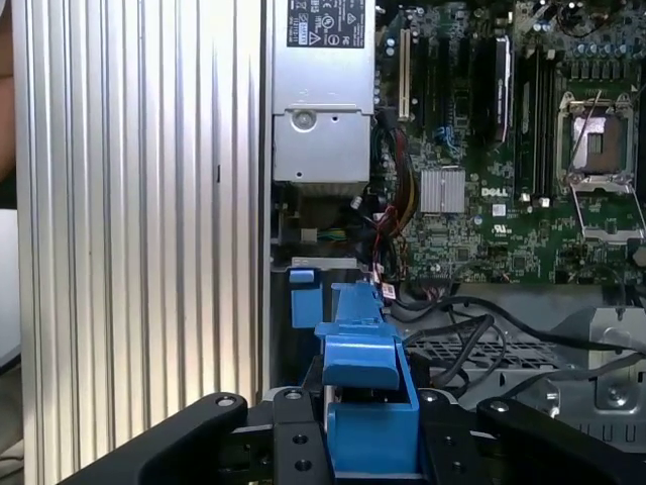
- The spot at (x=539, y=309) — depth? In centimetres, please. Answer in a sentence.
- As far as I can tell, the spot at (x=539, y=309) is 42.4 cm from the camera.
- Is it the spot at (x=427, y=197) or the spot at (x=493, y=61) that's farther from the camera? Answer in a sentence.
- Measured from the camera, the farther of the spot at (x=427, y=197) and the spot at (x=493, y=61) is the spot at (x=427, y=197).
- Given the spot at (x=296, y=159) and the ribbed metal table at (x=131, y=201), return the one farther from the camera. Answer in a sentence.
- Between the spot at (x=296, y=159) and the ribbed metal table at (x=131, y=201), the one lying at greater depth is the ribbed metal table at (x=131, y=201).
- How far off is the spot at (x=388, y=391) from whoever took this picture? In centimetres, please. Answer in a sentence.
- From where the picture was taken, the spot at (x=388, y=391) is about 11.0 cm away.
